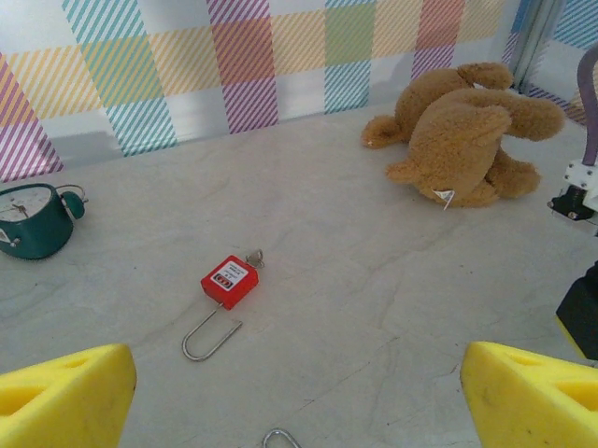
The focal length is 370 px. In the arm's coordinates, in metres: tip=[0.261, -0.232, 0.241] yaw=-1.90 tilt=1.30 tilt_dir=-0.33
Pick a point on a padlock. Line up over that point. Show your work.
Padlock: pixel (230, 280)
Where the gripper would land: below the picture
Gap right in the picture: about -0.064 m
Gap up in the picture: about 0.193 m
Picture right, in the arm's axes = (cos(yaw), sin(yaw)) = (cos(-1.90), sin(-1.90)) = (-0.323, -0.946)
Picture up, in the arm's axes = (-sin(yaw), cos(yaw)) = (0.946, -0.323)
Move = gap right * picture right + gap up * picture up = -0.064 * (-0.323, -0.946) + 0.193 * (0.946, -0.323) = (0.203, -0.002) m
Goal = tip + move = (0.261, -0.232) + (0.203, -0.002) = (0.464, -0.234) m
Distance to move = sqrt(0.203^2 + (-0.002)^2) = 0.203 m
Already lined up (within 0.02 m)? 0.203 >= 0.02, so no
